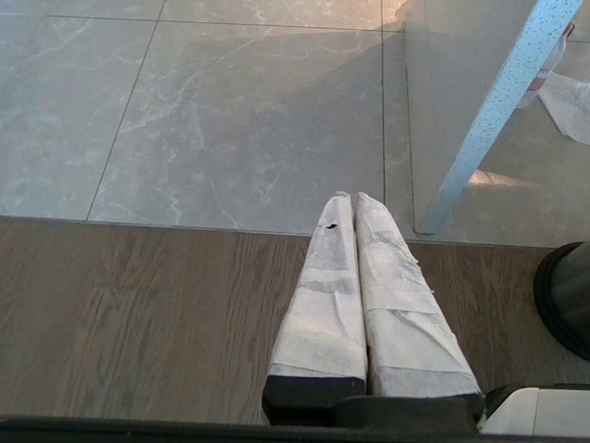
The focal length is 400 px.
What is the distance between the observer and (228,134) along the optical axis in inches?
36.35

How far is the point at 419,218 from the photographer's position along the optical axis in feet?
2.517

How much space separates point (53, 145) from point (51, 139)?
0.75 inches

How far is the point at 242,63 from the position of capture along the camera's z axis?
102.6 centimetres

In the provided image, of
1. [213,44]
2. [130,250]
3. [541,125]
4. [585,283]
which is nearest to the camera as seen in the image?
[585,283]

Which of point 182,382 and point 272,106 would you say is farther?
point 272,106

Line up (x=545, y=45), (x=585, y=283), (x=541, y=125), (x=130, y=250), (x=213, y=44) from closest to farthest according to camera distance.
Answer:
(x=545, y=45)
(x=585, y=283)
(x=130, y=250)
(x=541, y=125)
(x=213, y=44)

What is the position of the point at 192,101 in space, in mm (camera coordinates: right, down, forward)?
(-244, -286, 971)

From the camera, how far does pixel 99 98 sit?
0.983m

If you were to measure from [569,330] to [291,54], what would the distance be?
87.4 cm

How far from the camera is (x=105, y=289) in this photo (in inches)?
30.00

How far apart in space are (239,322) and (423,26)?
27.78 inches

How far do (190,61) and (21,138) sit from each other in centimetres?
42.9

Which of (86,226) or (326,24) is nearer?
(86,226)

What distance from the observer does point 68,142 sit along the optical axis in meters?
0.924

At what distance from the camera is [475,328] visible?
708 mm

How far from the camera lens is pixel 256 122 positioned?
3.080ft

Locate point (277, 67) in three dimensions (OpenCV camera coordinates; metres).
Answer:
(-0.044, -0.387, 1.016)

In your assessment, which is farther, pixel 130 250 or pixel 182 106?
pixel 182 106

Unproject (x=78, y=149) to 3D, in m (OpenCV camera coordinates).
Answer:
(-0.483, -0.161, 0.914)

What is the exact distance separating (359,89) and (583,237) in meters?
0.590

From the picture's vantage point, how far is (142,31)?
1.092 meters

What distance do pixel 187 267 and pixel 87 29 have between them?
767 mm
